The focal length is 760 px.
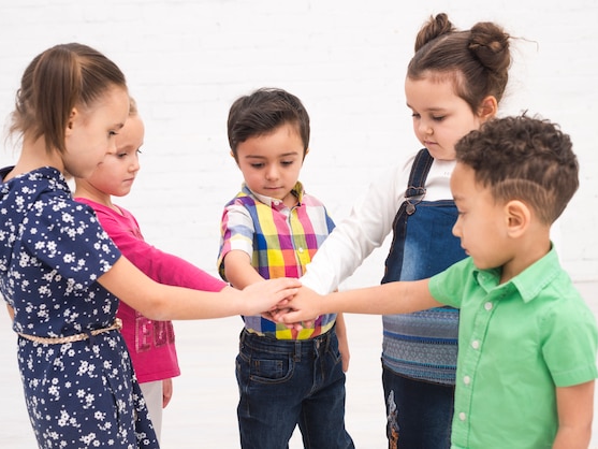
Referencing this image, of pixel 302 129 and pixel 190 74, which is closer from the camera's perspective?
pixel 302 129

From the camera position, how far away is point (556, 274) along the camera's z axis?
1.12 metres

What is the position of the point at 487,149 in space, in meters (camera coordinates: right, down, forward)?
(0.28, -0.11, 1.14)

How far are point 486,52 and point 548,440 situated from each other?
0.74 metres

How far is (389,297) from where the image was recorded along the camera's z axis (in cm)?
141

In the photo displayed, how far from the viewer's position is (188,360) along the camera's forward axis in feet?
10.8

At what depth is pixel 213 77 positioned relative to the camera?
167 inches

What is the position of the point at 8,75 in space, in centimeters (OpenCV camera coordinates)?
(-163, -83, 426)

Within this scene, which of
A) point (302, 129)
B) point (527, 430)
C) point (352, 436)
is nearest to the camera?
point (527, 430)

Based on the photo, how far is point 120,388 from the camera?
4.45 ft

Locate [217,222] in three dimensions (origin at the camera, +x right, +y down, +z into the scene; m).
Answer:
(-0.46, -0.01, 4.31)

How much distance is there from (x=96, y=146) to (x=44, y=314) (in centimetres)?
30

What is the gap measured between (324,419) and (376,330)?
2.06 m

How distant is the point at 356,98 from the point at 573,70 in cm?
124

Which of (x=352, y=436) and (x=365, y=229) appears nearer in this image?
(x=365, y=229)

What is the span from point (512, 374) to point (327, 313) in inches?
19.0

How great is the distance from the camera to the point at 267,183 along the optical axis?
65.5 inches

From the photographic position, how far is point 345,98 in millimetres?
4260

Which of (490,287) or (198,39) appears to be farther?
(198,39)

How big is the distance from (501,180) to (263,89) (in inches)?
30.2

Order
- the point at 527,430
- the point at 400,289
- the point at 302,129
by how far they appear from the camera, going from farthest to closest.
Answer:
the point at 302,129, the point at 400,289, the point at 527,430

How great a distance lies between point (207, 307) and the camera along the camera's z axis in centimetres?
138

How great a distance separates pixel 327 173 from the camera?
4321 mm
